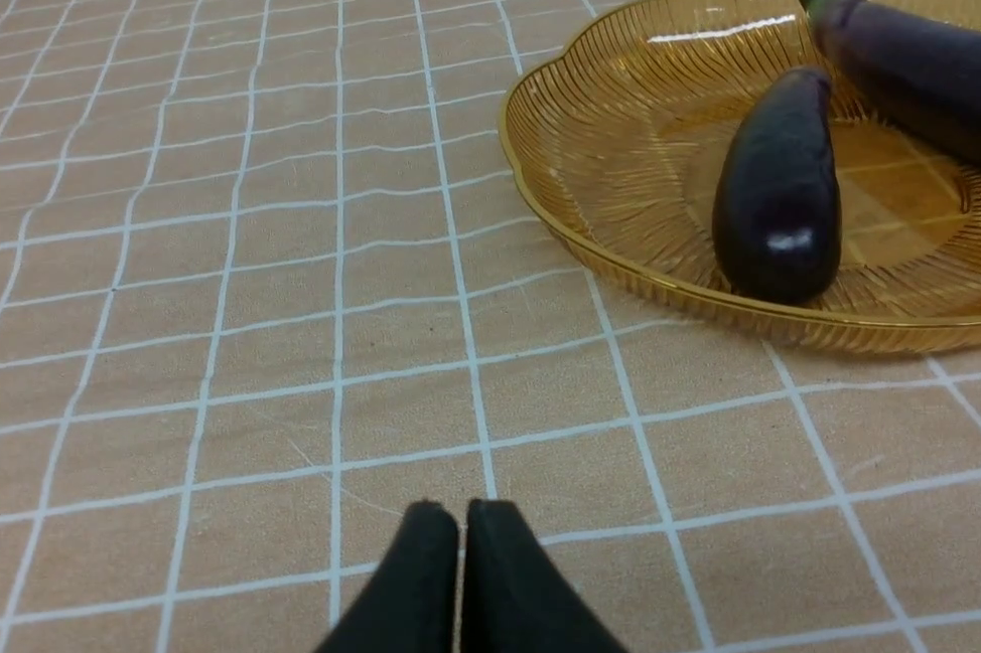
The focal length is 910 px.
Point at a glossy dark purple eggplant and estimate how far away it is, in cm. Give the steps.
Location: (980, 90)
Endpoints: (924, 139), (956, 27)
Apparent size = √((956 - 924)² + (139 - 27)²) = 116 px
True size ≈ 4.3 cm
Depth = focal length · true size / apparent size = 910 · 4.3 / 116 = 33.7 cm
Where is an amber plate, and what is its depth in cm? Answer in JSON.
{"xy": [621, 115], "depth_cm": 40.1}
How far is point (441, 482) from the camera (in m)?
0.274
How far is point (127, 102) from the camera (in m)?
0.507
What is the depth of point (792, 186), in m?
0.294
